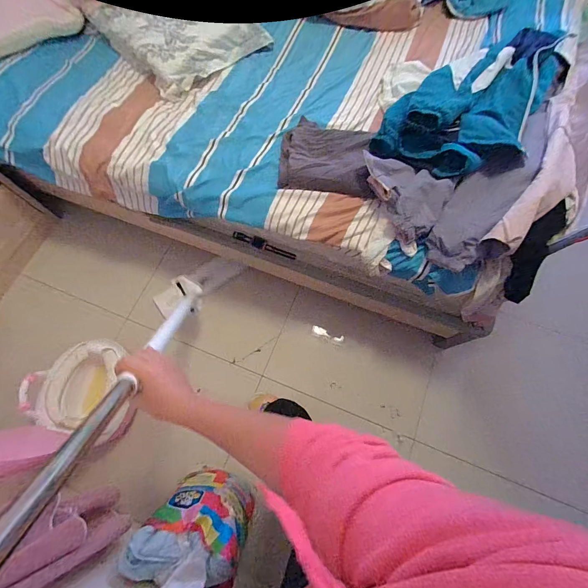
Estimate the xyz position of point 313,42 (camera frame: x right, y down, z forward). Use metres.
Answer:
(0.064, -0.847, 1.061)

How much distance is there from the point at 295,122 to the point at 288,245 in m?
0.37

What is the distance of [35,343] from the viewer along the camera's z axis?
1.40 metres

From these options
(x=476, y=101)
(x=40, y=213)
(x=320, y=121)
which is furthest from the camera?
(x=40, y=213)

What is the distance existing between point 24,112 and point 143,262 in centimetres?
62.3

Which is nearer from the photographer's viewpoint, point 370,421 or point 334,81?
point 334,81

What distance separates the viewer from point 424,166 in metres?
0.80

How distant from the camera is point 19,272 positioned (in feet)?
4.35

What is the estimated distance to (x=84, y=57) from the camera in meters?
1.08

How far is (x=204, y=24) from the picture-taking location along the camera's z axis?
0.97 metres

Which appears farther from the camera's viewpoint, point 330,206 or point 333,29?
point 333,29

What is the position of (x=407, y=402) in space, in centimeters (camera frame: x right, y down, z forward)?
(43.7, 41.9, 121.2)

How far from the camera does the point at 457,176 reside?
29.77 inches

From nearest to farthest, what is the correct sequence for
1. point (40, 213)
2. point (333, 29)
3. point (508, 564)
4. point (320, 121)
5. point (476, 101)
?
point (508, 564)
point (476, 101)
point (320, 121)
point (333, 29)
point (40, 213)

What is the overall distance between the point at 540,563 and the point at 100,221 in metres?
1.61

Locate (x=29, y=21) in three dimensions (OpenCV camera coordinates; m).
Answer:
(-0.862, -0.888, 1.023)

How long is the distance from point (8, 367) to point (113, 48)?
1338mm

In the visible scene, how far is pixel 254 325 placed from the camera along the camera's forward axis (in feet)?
4.13

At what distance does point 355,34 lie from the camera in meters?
1.06

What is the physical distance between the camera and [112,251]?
140.8 cm

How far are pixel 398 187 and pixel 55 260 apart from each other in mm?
1448

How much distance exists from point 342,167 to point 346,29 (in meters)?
0.59
